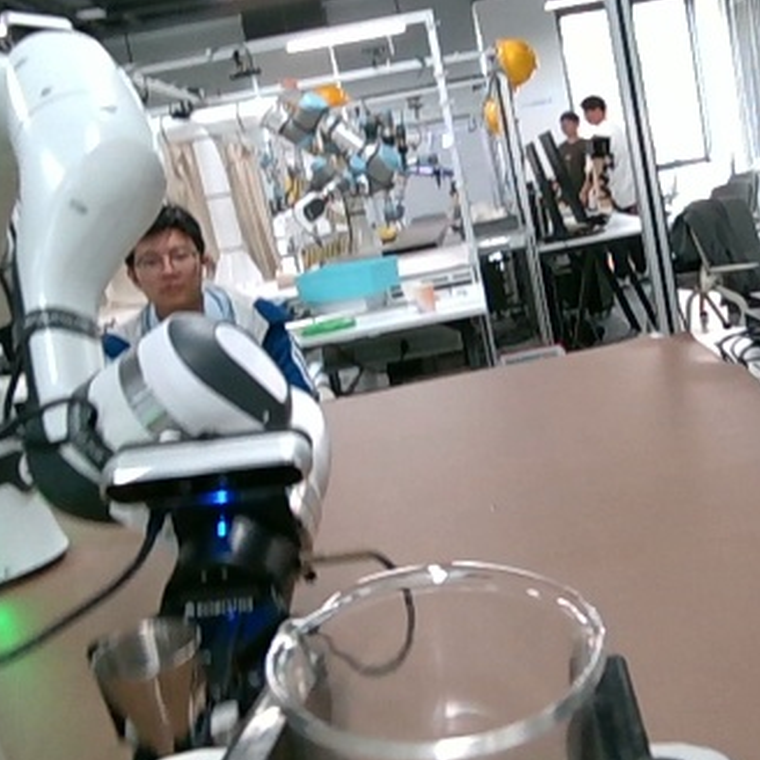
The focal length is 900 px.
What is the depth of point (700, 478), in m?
0.97
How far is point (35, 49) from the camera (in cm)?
77.2
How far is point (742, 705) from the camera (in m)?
0.57
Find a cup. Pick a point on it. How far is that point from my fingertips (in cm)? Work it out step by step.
Where the fingertips would meet: pixel (453, 696), depth ≈ 16.4 cm
Cup: pixel (432, 691), depth ≈ 16.5 cm
Ahead = object depth − fingertip depth = 16.5 − 16.4 = 0.1 cm
Right of the fingertips ≈ -0.4 cm
Down from the fingertips ≈ -0.1 cm
Straight-line distance = √(ahead² + right² + down²) = √(0.1² + (-0.4)² + (-0.1)²) = 0.4 cm
